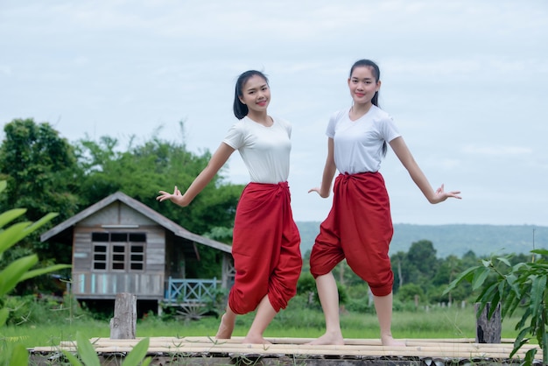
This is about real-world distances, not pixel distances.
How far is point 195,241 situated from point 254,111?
43.5ft

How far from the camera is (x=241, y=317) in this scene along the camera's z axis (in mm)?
16812

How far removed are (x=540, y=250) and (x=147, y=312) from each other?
18152 millimetres

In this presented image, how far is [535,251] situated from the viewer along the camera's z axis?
321 centimetres

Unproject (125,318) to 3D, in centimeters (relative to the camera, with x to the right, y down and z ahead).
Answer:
(-110, 101, 539)

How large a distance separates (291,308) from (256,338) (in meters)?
12.2

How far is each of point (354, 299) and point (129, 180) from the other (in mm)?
7843

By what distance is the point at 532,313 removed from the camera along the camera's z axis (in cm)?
340

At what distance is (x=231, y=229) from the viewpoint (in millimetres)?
22156

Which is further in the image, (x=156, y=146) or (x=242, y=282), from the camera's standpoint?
(x=156, y=146)

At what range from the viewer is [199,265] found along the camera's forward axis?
899 inches

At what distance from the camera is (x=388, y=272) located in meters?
4.86

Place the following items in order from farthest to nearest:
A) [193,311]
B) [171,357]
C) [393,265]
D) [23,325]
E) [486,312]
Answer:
[393,265], [193,311], [23,325], [486,312], [171,357]

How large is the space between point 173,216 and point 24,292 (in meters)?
5.41

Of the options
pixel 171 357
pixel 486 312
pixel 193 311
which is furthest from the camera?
pixel 193 311

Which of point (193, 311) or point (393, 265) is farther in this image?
point (393, 265)

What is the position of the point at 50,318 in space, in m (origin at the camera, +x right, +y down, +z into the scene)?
(-5.01, 3.03, 16.23)

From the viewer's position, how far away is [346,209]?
15.9ft

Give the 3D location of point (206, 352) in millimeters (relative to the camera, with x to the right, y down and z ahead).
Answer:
(-414, 1035, 4430)

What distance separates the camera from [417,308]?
19.0 metres

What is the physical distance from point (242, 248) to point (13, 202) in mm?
16576

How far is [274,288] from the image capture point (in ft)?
15.8

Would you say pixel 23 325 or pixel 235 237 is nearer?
pixel 235 237
